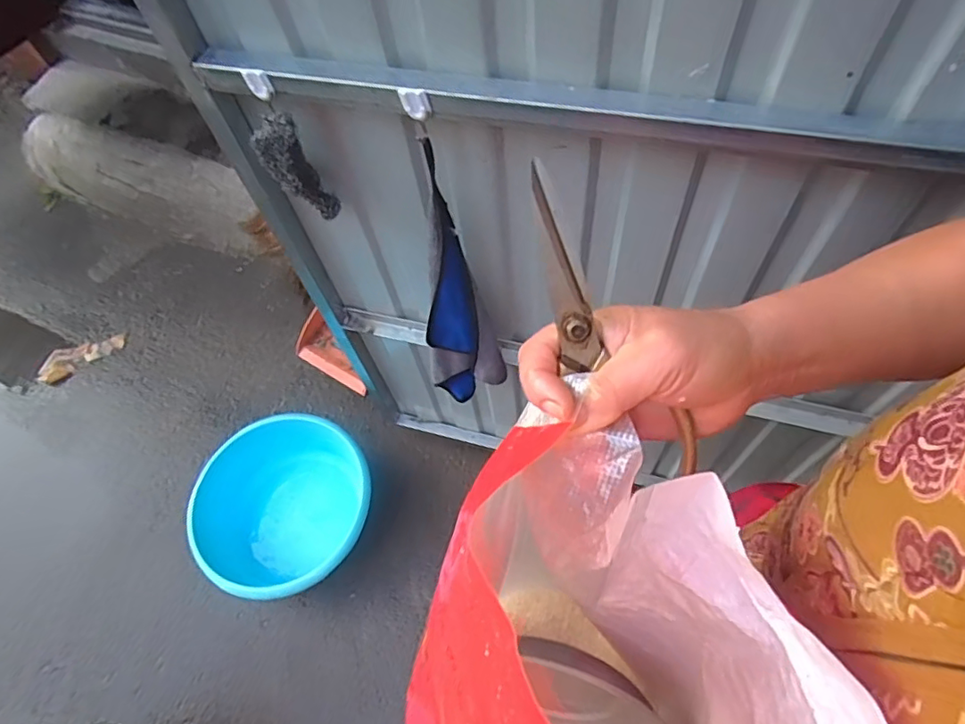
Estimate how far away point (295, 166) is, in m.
0.629
